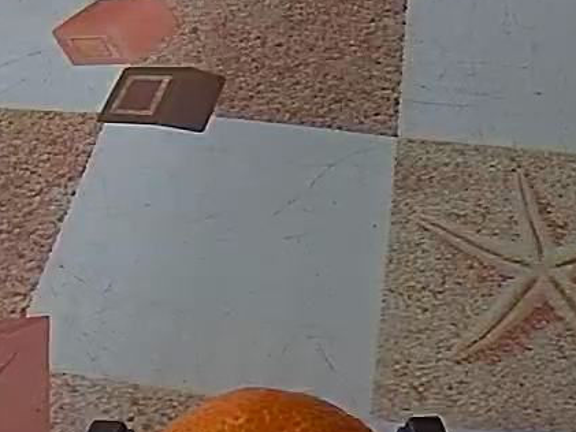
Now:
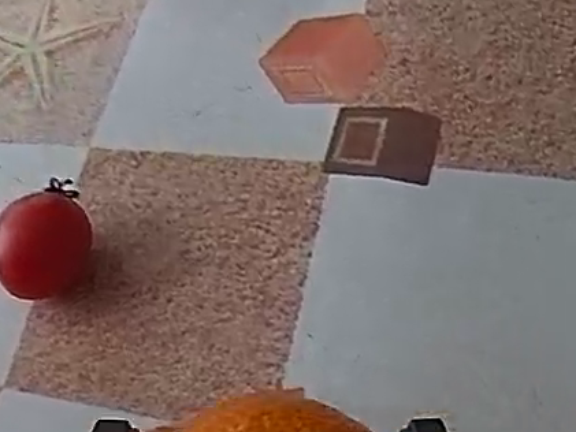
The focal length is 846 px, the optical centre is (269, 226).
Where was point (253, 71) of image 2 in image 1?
[46, 39]
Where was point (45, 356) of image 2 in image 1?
out of view
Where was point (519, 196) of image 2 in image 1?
[299, 145]
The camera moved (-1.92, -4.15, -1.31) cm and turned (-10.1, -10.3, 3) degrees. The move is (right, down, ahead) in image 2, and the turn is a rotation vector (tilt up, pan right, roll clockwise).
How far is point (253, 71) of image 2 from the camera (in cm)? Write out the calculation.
Same point in image 1: (46, 39)
Lens distortion: too large to triangulate
Depth ≈ 21.4 cm
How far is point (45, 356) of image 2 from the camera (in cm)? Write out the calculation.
Same point in image 1: out of view, so can't triangulate
Depth ≈ 18.4 cm
